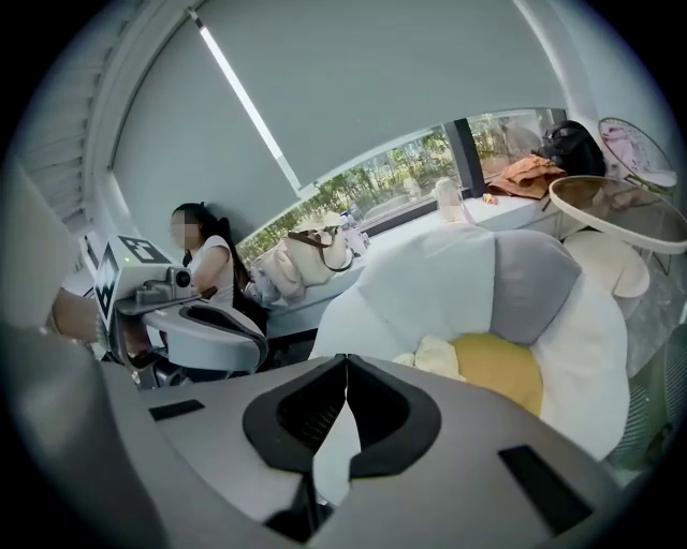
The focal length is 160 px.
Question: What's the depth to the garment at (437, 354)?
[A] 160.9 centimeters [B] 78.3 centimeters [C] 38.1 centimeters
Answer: [C] 38.1 centimeters

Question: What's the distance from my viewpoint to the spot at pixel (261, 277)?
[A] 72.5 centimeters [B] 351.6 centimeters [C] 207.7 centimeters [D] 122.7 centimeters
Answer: [A] 72.5 centimeters

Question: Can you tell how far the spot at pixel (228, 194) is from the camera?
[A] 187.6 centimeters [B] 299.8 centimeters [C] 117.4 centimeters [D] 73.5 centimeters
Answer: [D] 73.5 centimeters

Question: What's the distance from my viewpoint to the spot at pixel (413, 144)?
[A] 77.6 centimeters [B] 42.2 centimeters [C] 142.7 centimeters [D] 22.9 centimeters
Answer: [A] 77.6 centimeters

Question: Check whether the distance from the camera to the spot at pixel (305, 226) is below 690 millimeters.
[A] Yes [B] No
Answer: [B] No

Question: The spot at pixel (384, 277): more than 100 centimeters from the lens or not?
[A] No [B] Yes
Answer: [A] No

